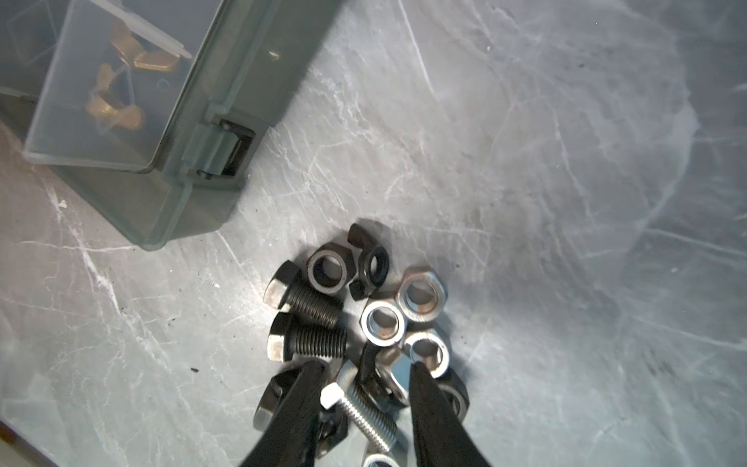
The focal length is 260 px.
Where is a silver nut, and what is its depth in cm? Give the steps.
Pixel: (421, 294)
Endpoints: (412, 321), (431, 269)
Size in the image = √((431 - 412)² + (321 - 269)²) = 55 px
Physical size ≈ 2.7 cm
Depth = focal length × physical size / size in the image = 260 × 2.7 / 55 = 12.8 cm
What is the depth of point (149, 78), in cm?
13.6
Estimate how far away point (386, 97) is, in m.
0.138
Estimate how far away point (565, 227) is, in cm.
12.6
